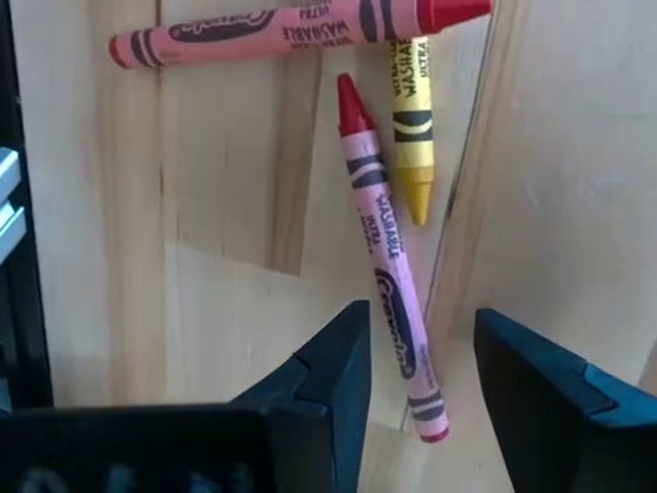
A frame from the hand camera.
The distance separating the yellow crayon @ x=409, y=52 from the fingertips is 0.06 m.
